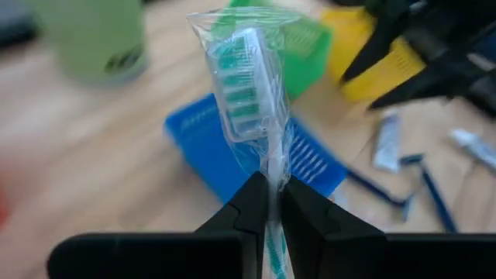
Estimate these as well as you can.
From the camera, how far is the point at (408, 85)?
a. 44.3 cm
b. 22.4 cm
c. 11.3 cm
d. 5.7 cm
b
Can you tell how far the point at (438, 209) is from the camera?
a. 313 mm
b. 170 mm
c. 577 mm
a
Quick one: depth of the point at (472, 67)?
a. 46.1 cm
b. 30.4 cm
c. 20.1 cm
c
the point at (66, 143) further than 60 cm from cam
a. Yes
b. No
b
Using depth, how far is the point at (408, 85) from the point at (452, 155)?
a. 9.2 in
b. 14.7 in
a
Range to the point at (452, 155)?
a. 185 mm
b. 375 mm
b
